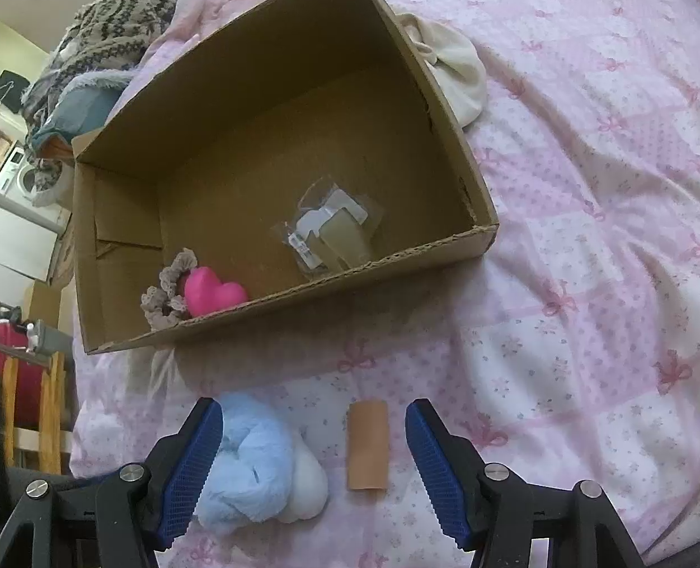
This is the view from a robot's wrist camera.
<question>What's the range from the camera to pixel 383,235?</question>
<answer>9.0 in</answer>
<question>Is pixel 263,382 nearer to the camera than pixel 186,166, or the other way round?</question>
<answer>pixel 263,382</answer>
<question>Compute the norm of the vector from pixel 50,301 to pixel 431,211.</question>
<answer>93.7 in</answer>
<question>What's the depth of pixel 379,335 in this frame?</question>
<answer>8.2 in</answer>
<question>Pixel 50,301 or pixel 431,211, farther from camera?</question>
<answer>pixel 50,301</answer>
